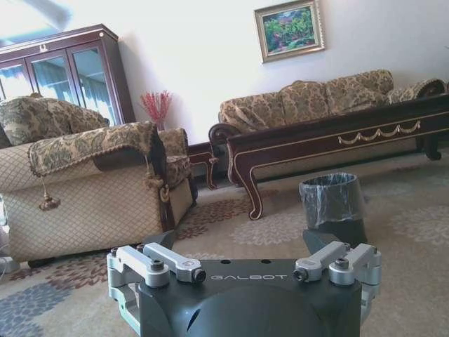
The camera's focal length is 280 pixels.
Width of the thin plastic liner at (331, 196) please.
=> 0.2 metres
